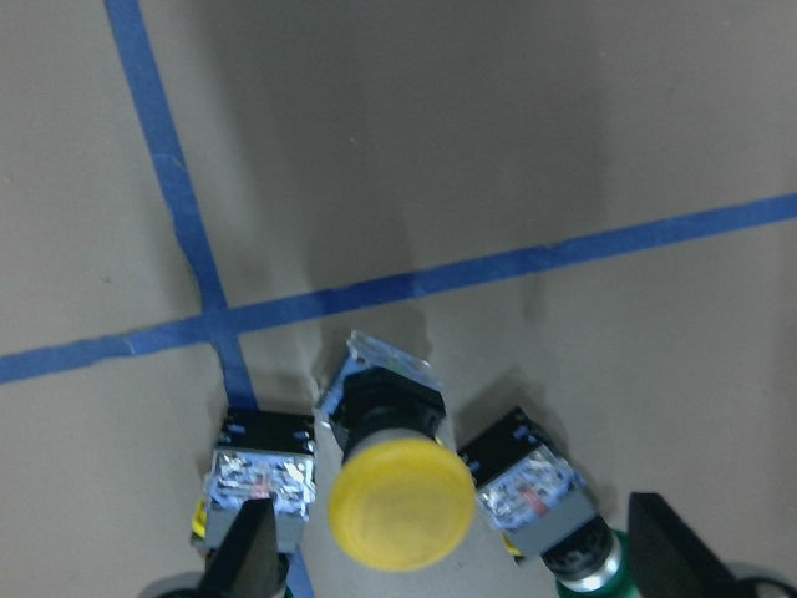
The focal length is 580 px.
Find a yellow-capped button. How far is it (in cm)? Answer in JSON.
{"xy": [402, 503], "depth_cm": 14.4}
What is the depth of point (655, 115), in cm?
20.0
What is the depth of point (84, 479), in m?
0.213
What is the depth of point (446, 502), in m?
0.146
